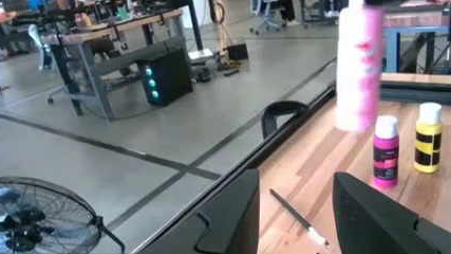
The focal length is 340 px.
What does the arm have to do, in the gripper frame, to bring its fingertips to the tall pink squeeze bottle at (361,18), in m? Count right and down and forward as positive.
+0.089, -0.046, +0.282
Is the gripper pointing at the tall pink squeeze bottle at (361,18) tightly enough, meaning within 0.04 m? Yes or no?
no
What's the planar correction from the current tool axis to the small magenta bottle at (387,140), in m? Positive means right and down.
+0.147, +0.106
